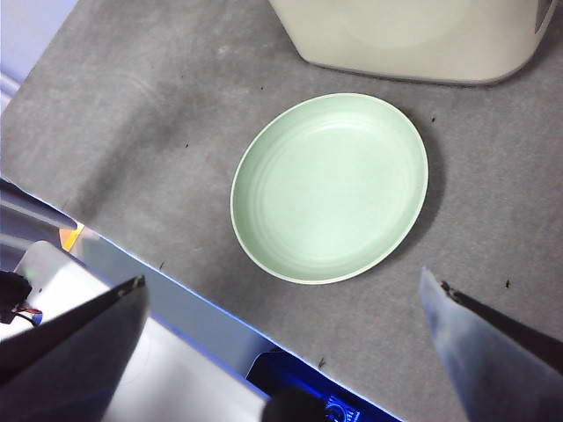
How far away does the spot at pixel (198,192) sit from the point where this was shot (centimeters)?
Estimated at 47.4 cm.
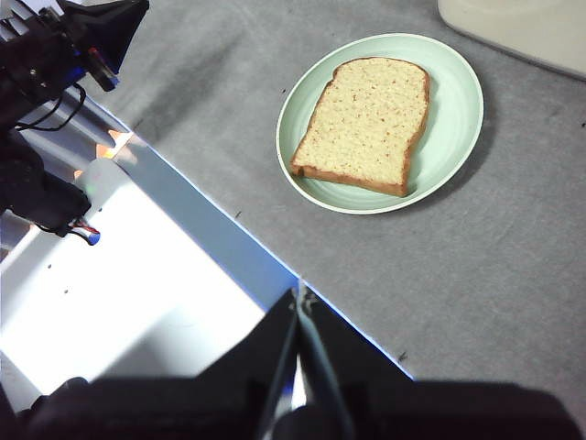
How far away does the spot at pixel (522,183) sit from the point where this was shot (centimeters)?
Estimated at 34.9 cm.
